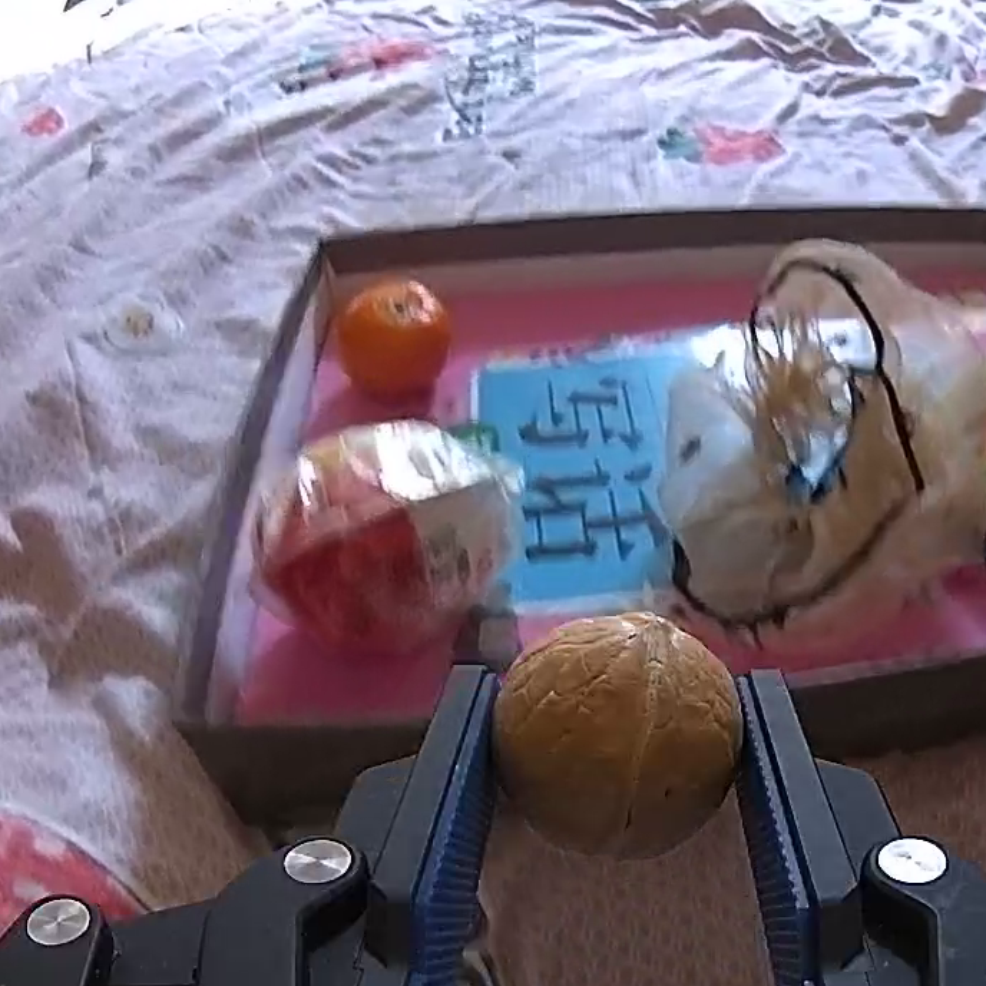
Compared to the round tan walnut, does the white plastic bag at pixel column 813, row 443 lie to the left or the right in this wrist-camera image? Right.
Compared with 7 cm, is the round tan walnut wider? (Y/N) N.
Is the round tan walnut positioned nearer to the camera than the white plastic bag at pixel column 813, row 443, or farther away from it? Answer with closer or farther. Closer.
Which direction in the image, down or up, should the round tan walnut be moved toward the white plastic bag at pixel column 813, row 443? Up.
